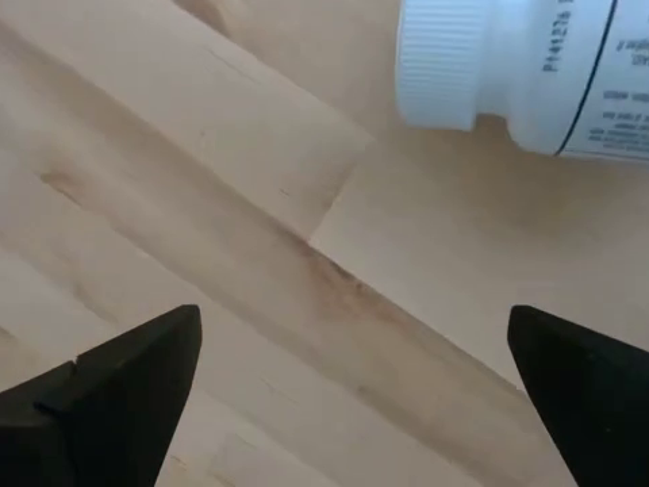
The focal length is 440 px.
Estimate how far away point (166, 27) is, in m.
0.15
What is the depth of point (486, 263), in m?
0.15
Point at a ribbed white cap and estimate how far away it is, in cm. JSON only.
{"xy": [444, 25], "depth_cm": 8.5}
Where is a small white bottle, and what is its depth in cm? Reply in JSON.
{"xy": [614, 79], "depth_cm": 7.8}
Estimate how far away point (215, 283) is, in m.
0.18
